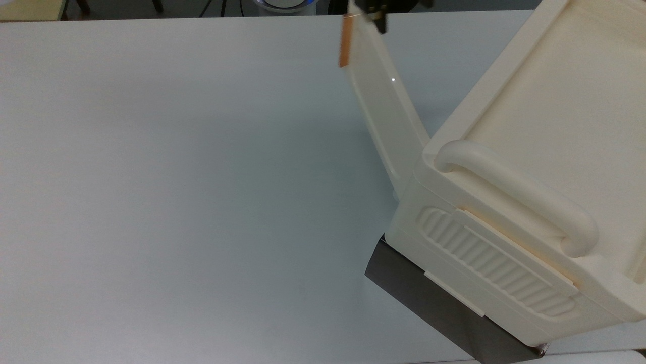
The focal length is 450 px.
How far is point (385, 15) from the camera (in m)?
0.568
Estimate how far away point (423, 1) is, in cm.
60.8
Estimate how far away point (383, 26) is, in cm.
58.0
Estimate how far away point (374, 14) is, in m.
0.570
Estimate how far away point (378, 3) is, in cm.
55.0
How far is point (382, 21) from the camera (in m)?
0.576
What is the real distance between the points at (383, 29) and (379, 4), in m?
0.042
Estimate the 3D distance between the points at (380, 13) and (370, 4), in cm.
3.2
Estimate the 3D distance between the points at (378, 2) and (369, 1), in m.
0.020
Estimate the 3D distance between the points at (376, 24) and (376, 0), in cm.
3.5
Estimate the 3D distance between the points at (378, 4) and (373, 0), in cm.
1.4
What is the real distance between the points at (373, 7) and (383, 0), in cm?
1.6
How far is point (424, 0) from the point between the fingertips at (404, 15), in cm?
3.6
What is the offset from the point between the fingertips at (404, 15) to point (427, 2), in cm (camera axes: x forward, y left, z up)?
0.1, -3.1, 1.8
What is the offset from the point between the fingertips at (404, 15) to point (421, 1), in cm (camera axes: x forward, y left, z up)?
1.1, -2.5, 2.3
